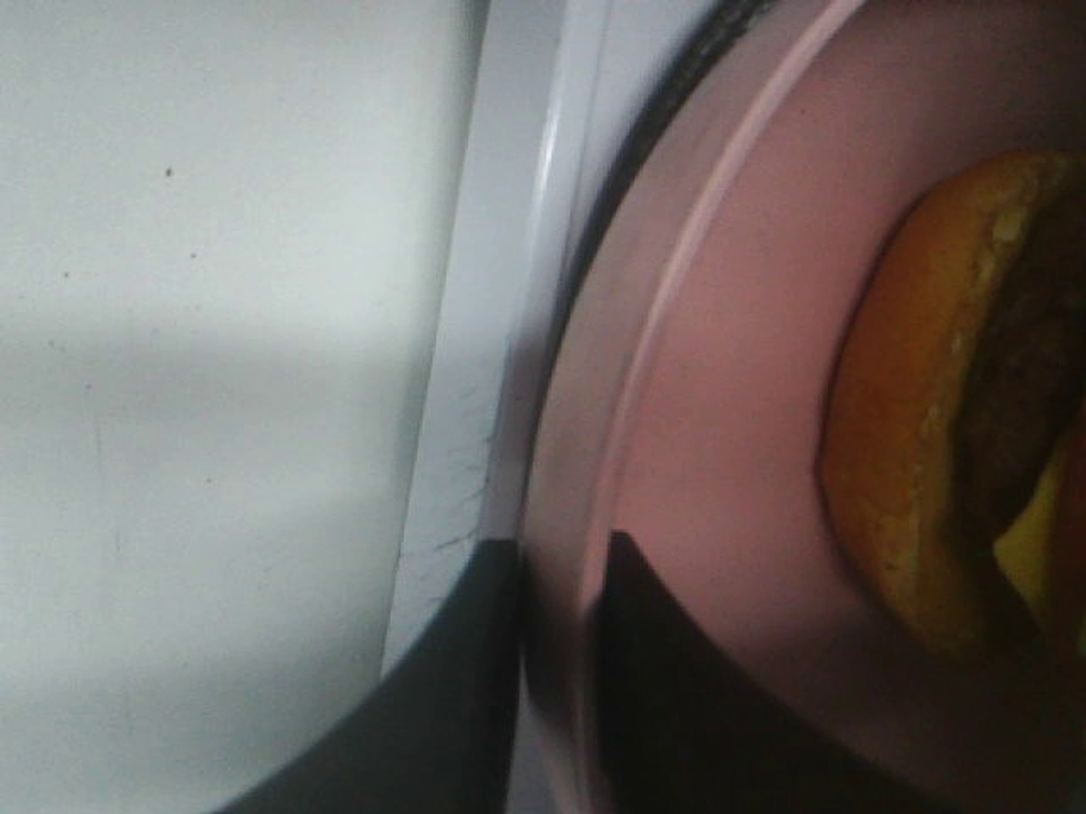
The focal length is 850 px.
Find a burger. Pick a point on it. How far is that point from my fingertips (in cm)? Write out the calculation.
Where the fingertips would meet: at (545, 595), depth ≈ 12.0 cm
Burger: at (927, 407), depth ≈ 16.4 cm
Ahead = object depth - fingertip depth = 16.4 - 12.0 = 4.4 cm
Right of the fingertips ≈ 7.3 cm
Down from the fingertips ≈ -2.5 cm
Distance = sqrt(ahead^2 + right^2 + down^2) = sqrt(4.4^2 + 7.3^2 + (-2.5)^2) = 8.9 cm
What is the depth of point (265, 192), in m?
0.15
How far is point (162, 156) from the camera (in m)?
0.14
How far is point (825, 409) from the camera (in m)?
0.18
